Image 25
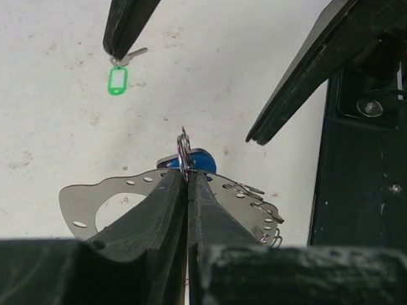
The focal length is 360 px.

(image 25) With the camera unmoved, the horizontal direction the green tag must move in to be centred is right.
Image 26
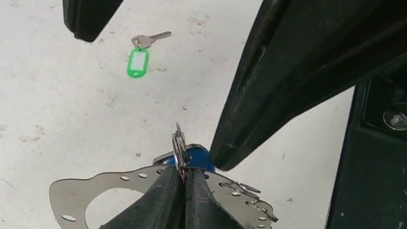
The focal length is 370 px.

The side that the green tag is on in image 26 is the left.
